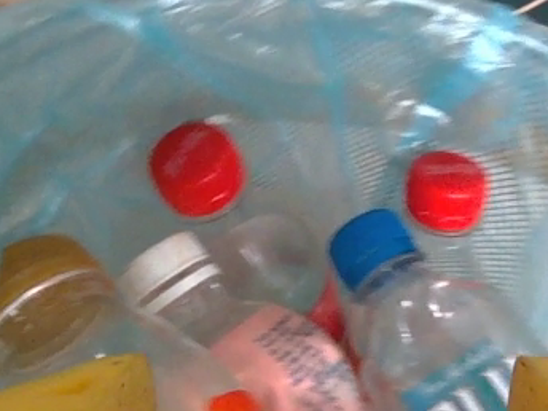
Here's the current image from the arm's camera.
To set a cup at the far left of the pair in the image, next to which object should it go, the blue cap at (373,239) or the red cap at (195,164)?
the red cap
Which would be the incorrect pick if the instruction was 'take the one on the left in this view', the blue cap at (373,239) or the red cap at (195,164)?
the blue cap
If the photo is revealed on screen with a downward wipe, which of the blue cap at (373,239) or the red cap at (195,164) shows up first?
the red cap
